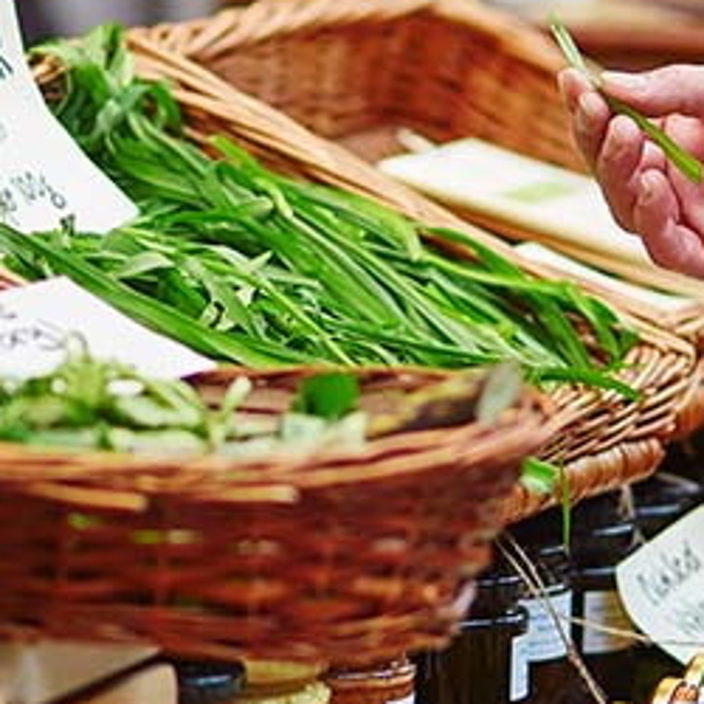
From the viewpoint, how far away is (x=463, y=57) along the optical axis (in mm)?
4407

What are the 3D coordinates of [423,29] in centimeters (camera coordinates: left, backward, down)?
(-6, -438, -28)

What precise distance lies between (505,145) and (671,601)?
3.24 feet

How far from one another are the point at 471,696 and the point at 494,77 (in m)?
1.30

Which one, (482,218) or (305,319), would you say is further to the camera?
(482,218)

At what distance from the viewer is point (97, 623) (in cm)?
248

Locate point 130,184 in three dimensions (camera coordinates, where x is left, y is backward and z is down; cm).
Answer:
(15, -344, -11)

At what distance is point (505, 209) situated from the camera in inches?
156

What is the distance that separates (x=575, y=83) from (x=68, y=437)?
77 centimetres

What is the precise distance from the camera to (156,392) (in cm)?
264

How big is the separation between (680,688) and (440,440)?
78 cm

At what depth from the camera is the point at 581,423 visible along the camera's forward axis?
326 centimetres

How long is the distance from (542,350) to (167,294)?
0.35 metres

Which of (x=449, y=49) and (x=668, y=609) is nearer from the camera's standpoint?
(x=668, y=609)

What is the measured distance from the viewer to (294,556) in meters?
2.46

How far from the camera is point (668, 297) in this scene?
3.92 meters

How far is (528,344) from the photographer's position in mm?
3375

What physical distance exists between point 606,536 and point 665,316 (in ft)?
1.01

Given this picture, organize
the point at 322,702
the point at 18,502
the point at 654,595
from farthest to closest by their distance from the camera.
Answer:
1. the point at 654,595
2. the point at 322,702
3. the point at 18,502

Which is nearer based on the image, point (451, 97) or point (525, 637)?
point (525, 637)

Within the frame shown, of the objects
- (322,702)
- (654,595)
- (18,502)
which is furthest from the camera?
(654,595)

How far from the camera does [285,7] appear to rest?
4184 millimetres

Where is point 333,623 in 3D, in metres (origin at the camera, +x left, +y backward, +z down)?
(0.01, -2.49, 0.13)
